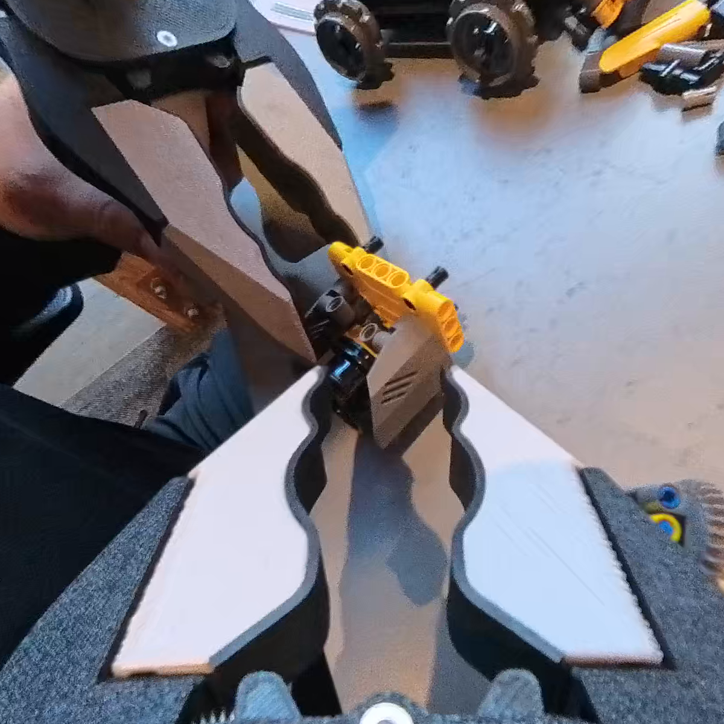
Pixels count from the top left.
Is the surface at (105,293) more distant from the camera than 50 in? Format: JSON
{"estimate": true}
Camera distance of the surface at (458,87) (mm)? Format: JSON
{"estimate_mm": 245}
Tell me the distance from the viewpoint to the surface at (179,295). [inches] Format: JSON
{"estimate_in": 49.7}
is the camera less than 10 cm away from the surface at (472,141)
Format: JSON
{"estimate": false}
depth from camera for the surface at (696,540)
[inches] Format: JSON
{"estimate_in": 4.1}
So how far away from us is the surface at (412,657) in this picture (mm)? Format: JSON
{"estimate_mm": 142}
